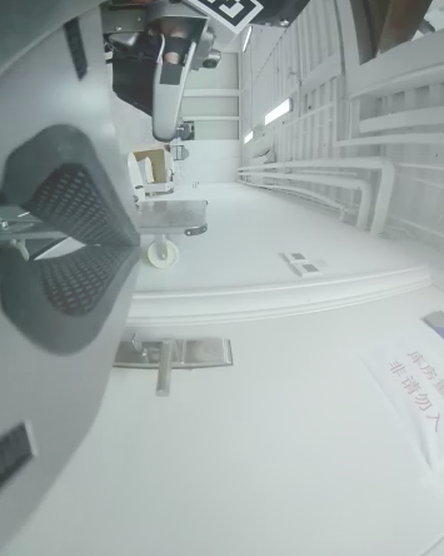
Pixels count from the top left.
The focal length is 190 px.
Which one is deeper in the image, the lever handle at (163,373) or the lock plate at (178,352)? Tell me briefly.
Probably the lock plate.
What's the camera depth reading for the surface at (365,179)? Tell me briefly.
Depth: 111.2cm.
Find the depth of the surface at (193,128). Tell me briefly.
It's roughly 313.6cm from the lens.
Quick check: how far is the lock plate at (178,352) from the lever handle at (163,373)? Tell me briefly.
They're about 10.4cm apart.
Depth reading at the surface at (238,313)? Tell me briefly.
That's 52.5cm.
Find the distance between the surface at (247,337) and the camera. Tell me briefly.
That's 46.1cm.
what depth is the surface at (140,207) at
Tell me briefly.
The surface at (140,207) sits about 90.6cm away.
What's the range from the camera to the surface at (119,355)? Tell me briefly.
The camera is 39.9cm from the surface at (119,355).
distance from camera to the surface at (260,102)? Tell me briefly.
It's 263.5cm away.
